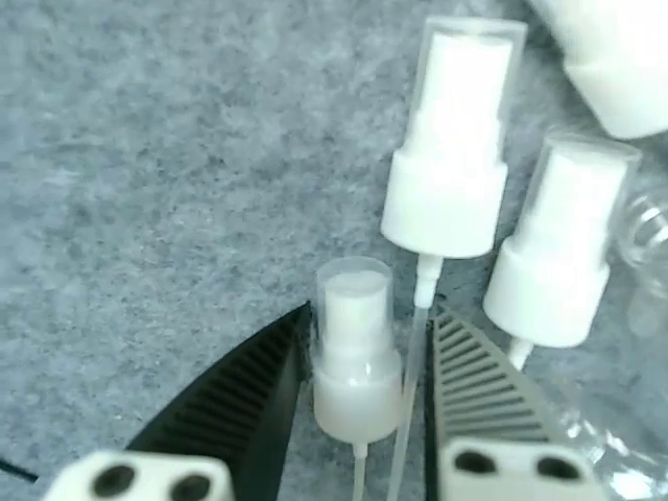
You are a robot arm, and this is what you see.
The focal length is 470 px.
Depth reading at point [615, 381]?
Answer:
about 129 mm
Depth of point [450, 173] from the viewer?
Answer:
about 85 mm
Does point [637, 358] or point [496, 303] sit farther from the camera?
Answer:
point [637, 358]
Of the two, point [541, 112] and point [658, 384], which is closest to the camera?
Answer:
point [541, 112]
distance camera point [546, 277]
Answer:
about 94 mm
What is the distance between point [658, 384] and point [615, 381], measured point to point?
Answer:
about 12 mm
